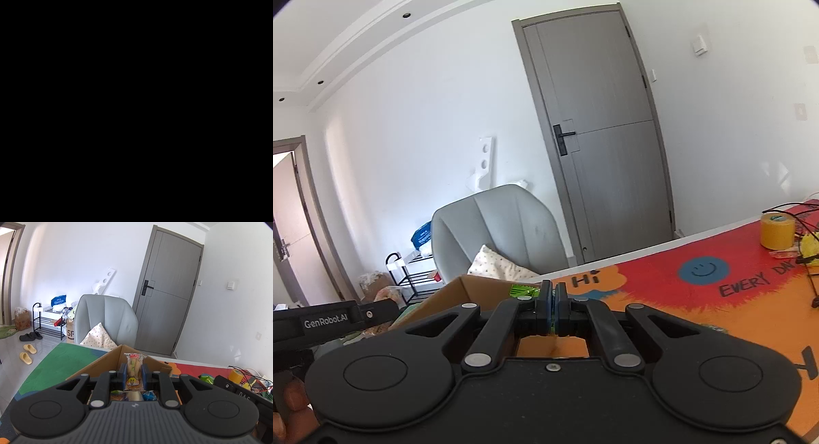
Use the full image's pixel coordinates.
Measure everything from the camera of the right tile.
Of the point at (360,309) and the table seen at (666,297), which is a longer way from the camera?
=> the table seen at (666,297)
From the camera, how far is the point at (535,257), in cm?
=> roughly 94.6 cm
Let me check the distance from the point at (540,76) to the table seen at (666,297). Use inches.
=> roughly 68.4 in
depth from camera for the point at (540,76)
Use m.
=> roughly 1.604 m
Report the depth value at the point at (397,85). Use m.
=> roughly 1.608 m
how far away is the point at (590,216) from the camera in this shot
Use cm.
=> roughly 191.2 cm
